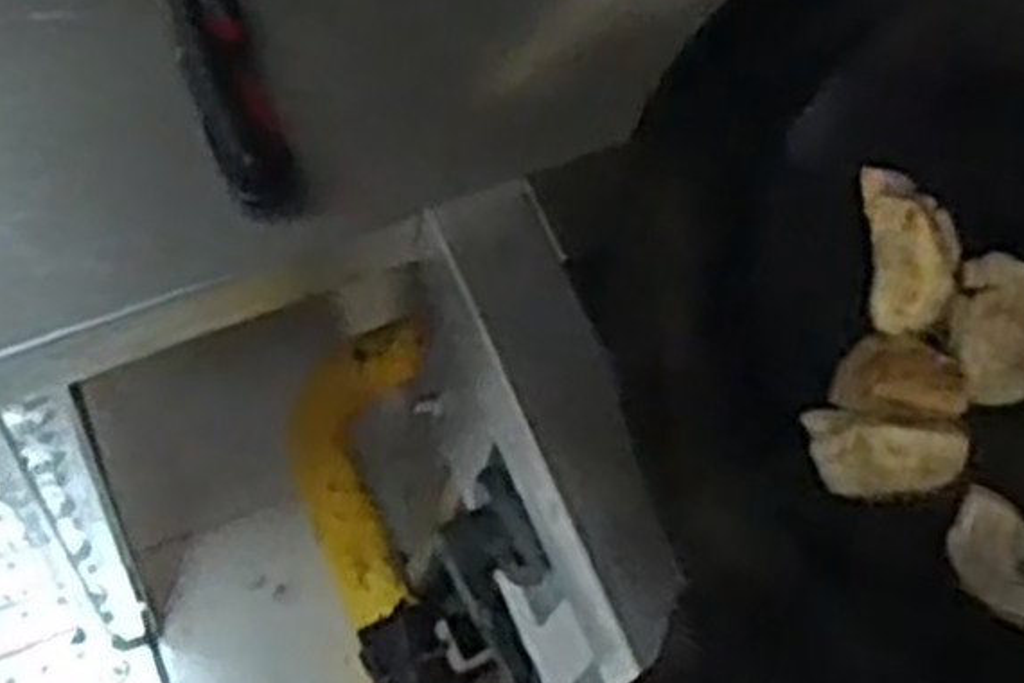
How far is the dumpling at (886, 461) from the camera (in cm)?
59.2
